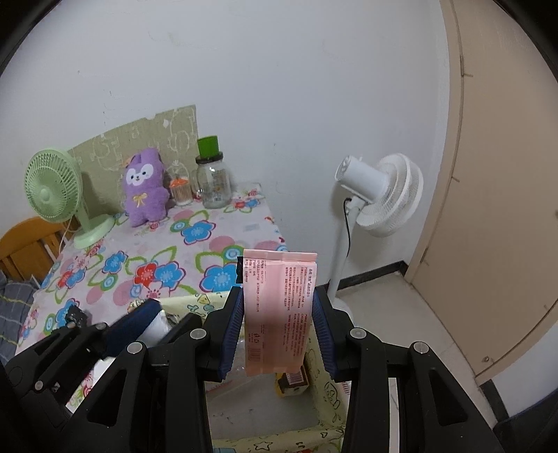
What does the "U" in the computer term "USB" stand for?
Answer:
Universal
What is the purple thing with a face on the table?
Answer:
A plush toy
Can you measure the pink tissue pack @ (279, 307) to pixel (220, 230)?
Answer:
approximately 39.2cm
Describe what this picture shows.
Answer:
A black robotic gripper holds a pink patterned item over an open box, with a flower-patterned table and a white fan in the room behind it.
